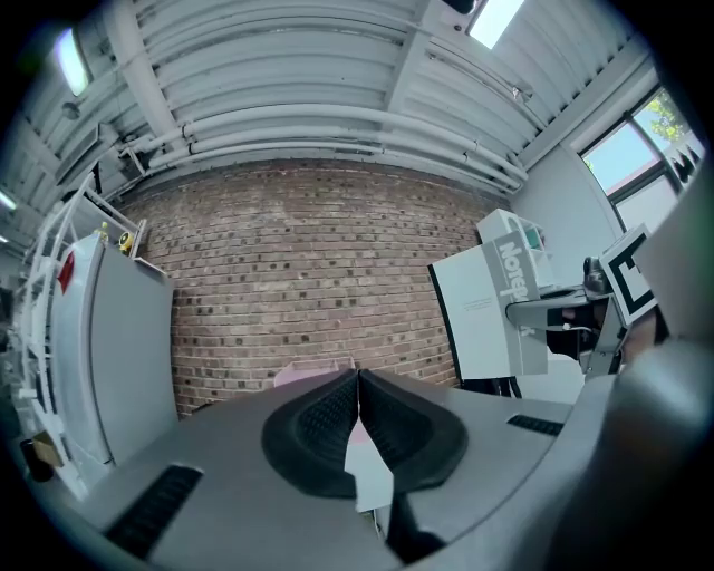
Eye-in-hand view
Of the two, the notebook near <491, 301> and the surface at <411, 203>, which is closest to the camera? The notebook near <491, 301>
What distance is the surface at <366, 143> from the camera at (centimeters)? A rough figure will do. 113 centimeters
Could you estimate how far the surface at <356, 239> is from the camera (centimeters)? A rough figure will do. 107 centimeters
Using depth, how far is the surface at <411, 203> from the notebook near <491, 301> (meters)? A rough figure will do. 1.30 meters
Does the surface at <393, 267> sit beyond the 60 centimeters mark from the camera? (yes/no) Yes
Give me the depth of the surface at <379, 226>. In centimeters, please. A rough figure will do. 113 centimeters
